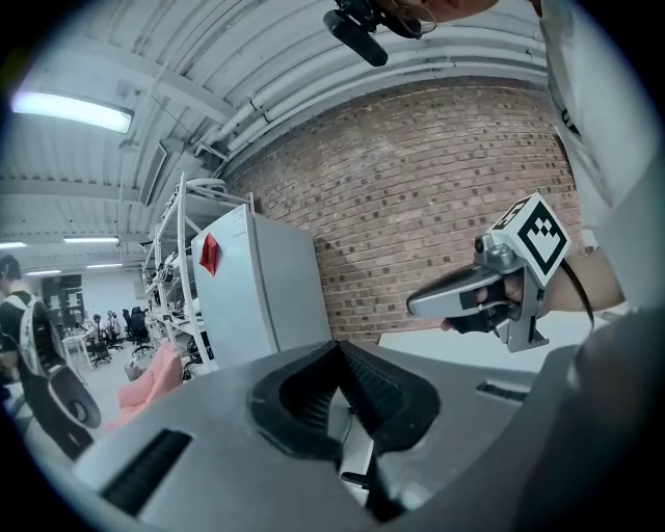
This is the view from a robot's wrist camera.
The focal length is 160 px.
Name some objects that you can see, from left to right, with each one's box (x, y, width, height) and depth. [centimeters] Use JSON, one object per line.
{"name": "white refrigerator", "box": [191, 206, 140, 163], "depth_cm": 55.7}
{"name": "red cloth", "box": [200, 234, 18, 42], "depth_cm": 58.8}

